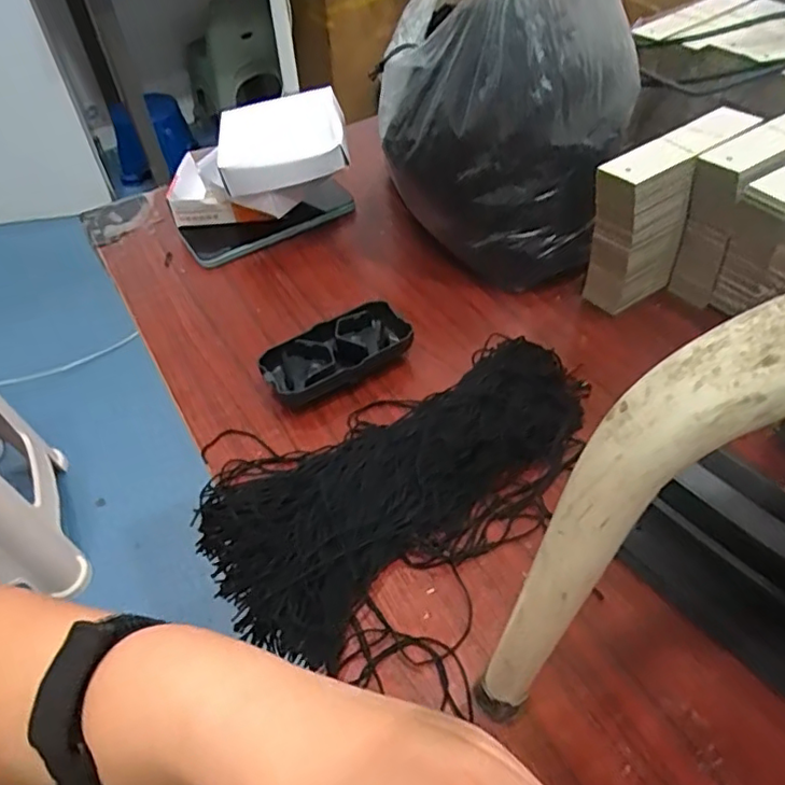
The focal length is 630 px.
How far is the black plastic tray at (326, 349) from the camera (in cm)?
46.1
